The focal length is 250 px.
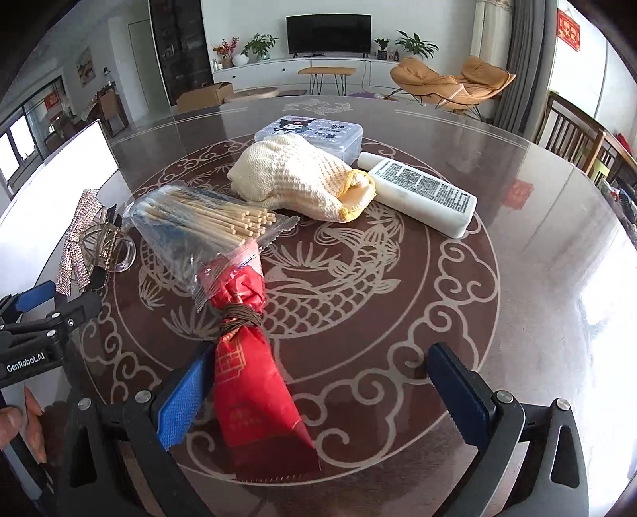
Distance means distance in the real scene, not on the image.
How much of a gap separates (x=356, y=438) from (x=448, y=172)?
25.1 cm

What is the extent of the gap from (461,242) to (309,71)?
253.6 cm

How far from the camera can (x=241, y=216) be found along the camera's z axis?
139 mm

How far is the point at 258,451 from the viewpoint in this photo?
6.7cm

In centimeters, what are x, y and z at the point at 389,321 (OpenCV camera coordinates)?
(3.8, 2.7, 13.0)

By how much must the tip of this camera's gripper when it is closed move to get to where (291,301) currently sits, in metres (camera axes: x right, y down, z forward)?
(-0.018, -0.020, 0.010)

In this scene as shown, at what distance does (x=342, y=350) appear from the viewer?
122 mm

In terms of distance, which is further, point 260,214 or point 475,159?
point 475,159

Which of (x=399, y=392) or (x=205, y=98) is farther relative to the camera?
(x=205, y=98)

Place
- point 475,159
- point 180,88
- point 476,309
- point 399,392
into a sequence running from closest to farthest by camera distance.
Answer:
point 399,392 < point 476,309 < point 475,159 < point 180,88

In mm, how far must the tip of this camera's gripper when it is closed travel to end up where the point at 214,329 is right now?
63

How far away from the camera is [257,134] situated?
0.21 m

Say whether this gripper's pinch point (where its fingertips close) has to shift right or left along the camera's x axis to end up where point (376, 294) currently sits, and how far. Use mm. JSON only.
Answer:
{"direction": "right", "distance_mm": 31}

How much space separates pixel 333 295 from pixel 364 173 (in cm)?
9.1

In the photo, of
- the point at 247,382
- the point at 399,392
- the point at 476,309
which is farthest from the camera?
the point at 476,309

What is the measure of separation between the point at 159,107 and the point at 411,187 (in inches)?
184.10

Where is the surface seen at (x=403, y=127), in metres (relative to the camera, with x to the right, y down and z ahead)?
(0.116, -0.205, 0.289)

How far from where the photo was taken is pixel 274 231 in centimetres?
13.4

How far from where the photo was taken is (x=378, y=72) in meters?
1.92

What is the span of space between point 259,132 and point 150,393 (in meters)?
0.23

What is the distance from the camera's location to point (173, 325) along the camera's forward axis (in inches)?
5.14

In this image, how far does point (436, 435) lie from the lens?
9.2cm

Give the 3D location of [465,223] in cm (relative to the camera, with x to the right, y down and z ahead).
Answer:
(10.3, -3.5, 15.2)

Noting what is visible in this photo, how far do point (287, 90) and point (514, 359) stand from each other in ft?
10.32

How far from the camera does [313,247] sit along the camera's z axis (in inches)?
6.37

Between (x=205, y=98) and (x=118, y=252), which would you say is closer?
(x=118, y=252)

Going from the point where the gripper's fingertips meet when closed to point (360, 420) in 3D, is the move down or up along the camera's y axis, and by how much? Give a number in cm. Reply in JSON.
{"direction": "down", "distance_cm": 3.4}
